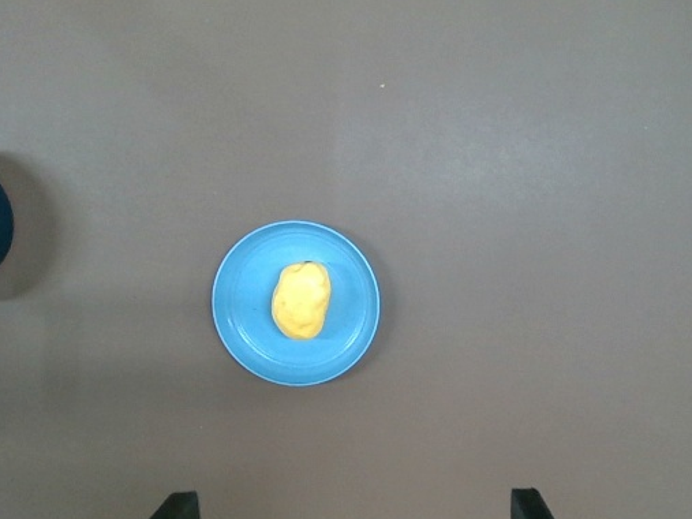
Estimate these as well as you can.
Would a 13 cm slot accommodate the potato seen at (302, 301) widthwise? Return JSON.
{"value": true}
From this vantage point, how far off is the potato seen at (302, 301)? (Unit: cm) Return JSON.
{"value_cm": 59.6}
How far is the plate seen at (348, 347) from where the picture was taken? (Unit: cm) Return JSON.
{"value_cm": 64.0}
